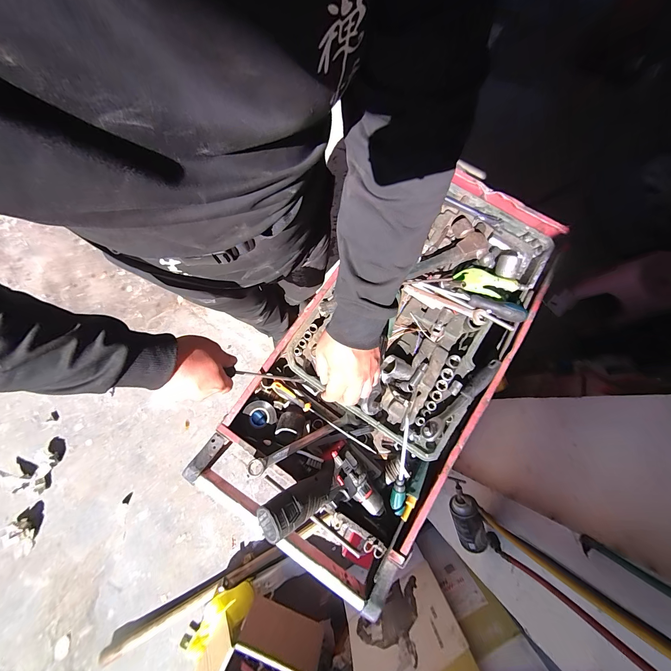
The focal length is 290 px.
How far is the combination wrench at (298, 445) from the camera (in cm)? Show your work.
Opposite edges: (247, 472), (331, 424)
Physical size parallel to the image plane ≈ 17.8 cm
Size in pixels = √((331 - 247)² + (472 - 424)²) = 97 px
Depth = focal length × physical size / size in pixels = 290 × 17.8 / 97 = 53.2 cm
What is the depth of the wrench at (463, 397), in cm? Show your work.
Opposite edges: (423, 438), (500, 363)
Physical size parallel to the image plane ≈ 19.7 cm
Size in pixels = √((500 - 423)² + (438 - 363)²) = 107 px
Depth = focal length × physical size / size in pixels = 290 × 19.7 / 107 = 53.4 cm
